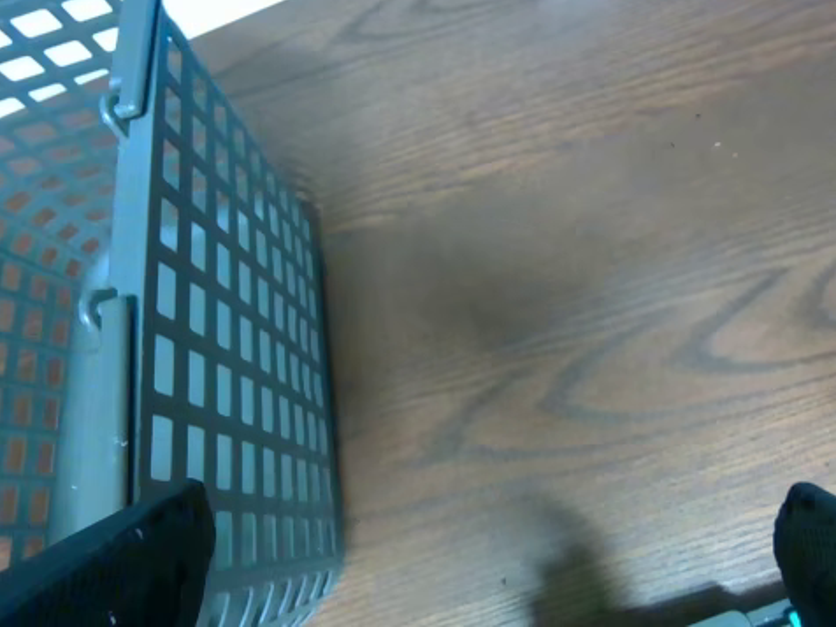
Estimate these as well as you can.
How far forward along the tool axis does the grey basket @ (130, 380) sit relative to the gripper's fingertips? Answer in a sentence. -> The grey basket @ (130, 380) lies ahead of the gripper tips, along the gripper axis, by 96 mm.
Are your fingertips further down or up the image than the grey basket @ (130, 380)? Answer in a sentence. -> In the image, the fingertips appear further down.
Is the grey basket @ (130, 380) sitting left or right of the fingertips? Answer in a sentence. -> The lateral correction needed for the grey basket @ (130, 380) is to the left.
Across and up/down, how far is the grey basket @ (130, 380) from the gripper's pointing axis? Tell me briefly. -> It's 127 mm left and 36 mm down.
